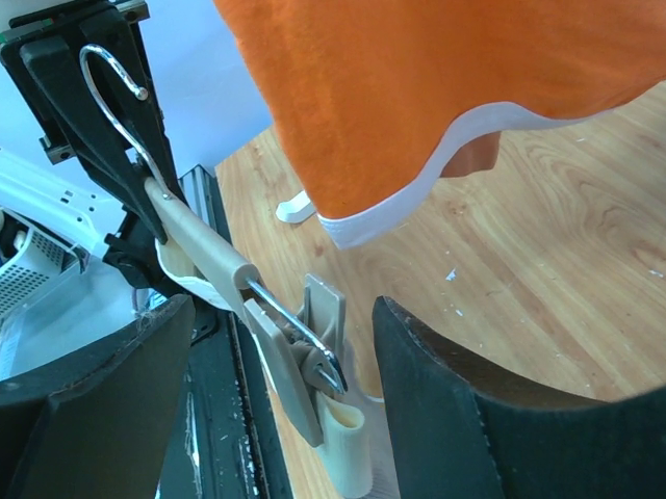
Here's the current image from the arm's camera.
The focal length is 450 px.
Query: Estimate how far from the lens the metal clip seen at [316, 359] is. In millimetres, please.
Result: 125 millimetres, roughly.
Query: Please give distance of the metal clip seen at [316, 359] from the spot at [246, 278]. In millimetres, please.
Result: It's about 40 millimetres.
Query: What's the camera depth reading for the spot at [460, 212], in millimetres?
Result: Roughly 487 millimetres from the viewpoint.
Query: How far would I have to move to get from the spot at [460, 212] to the spot at [327, 378] in a straight line, in millimetres?
Result: It comes to 392 millimetres.
Query: Need to know if the spot at [100, 230] is further from the camera than the spot at [560, 404]. True or false?
Result: true
Query: Say which is nearer to the lens: the spot at [76, 121] or the spot at [327, 378].
Result: Going with the spot at [327, 378].
